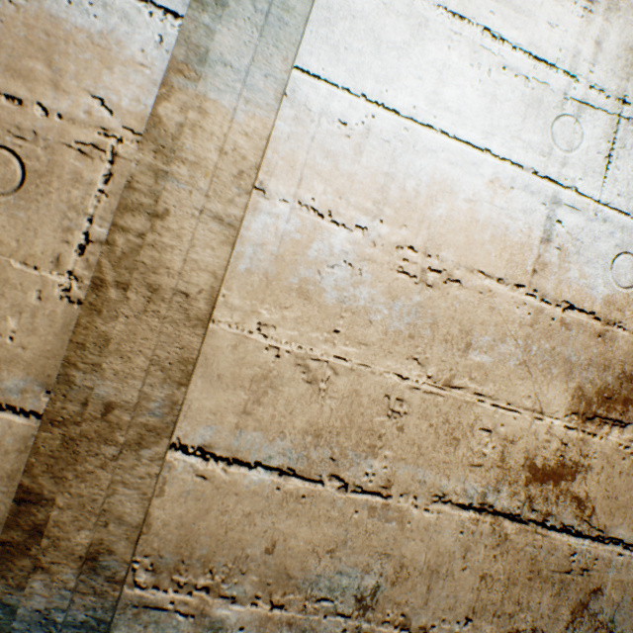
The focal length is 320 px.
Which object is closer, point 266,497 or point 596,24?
point 266,497

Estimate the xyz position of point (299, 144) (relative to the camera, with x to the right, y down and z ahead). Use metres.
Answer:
(-0.04, -0.44, 0.81)

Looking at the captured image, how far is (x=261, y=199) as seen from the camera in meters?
0.79

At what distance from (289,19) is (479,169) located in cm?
62

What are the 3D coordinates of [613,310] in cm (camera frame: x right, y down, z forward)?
(91, -2, 97)

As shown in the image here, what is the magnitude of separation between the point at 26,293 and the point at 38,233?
13 cm

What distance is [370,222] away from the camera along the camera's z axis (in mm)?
837

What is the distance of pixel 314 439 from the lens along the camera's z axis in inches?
31.7

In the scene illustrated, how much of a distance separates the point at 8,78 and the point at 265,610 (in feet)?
4.49

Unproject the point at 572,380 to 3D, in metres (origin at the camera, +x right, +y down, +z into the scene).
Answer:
(0.76, 0.19, 0.94)

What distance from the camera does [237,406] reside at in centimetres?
77

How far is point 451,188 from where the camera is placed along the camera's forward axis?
0.88m

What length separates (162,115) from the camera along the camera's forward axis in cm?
72

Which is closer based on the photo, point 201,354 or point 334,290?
point 201,354

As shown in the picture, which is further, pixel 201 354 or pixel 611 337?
pixel 611 337

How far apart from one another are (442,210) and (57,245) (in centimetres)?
95

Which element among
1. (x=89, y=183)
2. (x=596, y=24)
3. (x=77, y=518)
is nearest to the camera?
(x=77, y=518)

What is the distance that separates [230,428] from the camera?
77 cm

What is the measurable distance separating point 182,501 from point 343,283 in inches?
25.9

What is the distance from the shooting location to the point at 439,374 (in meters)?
0.87

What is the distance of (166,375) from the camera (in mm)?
711

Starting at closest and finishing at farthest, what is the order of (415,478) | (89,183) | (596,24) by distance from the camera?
(89,183) → (415,478) → (596,24)

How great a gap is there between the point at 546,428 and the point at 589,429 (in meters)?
0.15
